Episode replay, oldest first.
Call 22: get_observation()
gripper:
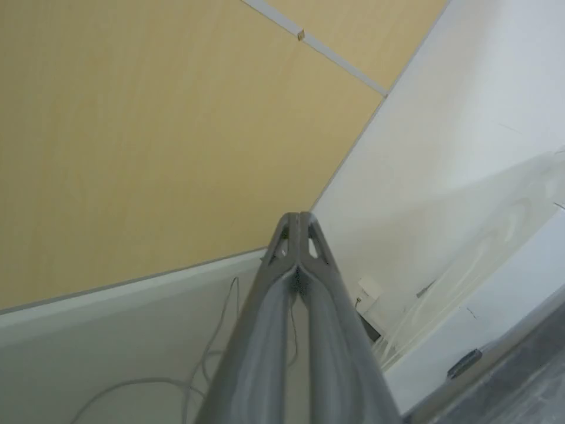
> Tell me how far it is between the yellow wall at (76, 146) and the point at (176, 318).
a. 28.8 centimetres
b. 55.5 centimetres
b
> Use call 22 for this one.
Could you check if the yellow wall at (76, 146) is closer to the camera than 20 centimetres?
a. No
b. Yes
a
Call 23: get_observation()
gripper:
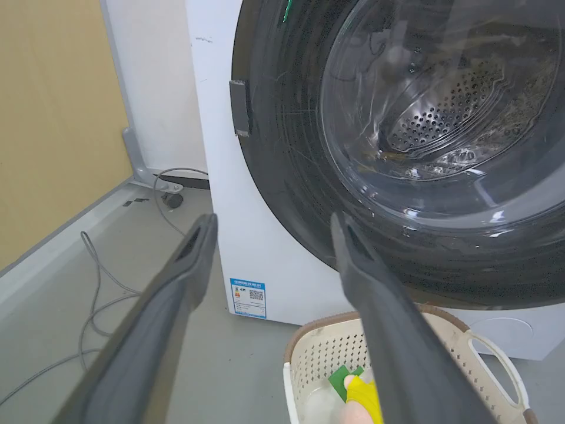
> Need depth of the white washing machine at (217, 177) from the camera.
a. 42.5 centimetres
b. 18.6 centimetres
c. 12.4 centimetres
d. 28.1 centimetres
a
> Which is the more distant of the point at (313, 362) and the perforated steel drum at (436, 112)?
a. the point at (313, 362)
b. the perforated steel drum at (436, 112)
a
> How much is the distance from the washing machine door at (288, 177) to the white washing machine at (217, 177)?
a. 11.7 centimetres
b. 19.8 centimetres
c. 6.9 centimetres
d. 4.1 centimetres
a
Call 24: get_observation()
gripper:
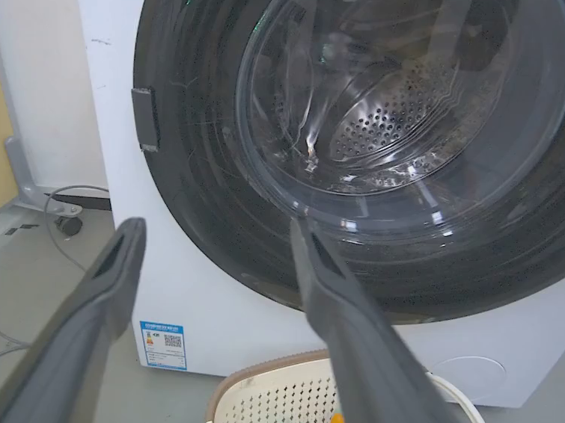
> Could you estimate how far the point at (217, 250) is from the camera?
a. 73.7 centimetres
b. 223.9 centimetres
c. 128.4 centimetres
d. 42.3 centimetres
d
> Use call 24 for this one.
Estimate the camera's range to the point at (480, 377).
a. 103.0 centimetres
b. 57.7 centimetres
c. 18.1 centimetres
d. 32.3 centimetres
b
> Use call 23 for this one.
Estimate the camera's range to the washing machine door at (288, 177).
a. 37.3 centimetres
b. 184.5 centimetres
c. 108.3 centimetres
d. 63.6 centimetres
a
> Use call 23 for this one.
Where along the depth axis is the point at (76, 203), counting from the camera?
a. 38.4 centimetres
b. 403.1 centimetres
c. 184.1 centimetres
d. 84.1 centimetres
d
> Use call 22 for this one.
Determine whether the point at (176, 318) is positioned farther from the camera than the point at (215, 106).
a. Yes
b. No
a
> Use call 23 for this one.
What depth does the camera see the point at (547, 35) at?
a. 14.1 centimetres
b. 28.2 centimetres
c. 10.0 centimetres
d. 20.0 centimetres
b
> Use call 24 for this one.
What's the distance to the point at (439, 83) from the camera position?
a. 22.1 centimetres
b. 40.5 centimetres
b
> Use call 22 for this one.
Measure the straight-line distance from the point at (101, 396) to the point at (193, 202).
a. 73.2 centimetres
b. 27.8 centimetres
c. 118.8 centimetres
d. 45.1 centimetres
d
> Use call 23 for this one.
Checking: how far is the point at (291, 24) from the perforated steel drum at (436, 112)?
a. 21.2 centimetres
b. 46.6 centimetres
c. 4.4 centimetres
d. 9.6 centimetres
a
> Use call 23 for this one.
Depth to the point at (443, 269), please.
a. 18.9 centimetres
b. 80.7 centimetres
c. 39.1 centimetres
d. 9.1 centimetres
c
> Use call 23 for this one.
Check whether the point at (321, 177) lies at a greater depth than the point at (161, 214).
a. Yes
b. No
b
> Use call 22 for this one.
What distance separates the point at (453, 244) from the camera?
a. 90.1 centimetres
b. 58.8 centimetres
a
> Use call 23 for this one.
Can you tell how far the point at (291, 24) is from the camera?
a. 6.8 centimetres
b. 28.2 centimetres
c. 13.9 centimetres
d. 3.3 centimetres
b
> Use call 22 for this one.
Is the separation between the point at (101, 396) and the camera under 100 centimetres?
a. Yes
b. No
a
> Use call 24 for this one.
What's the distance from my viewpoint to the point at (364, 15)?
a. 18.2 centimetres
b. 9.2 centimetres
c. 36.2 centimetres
c
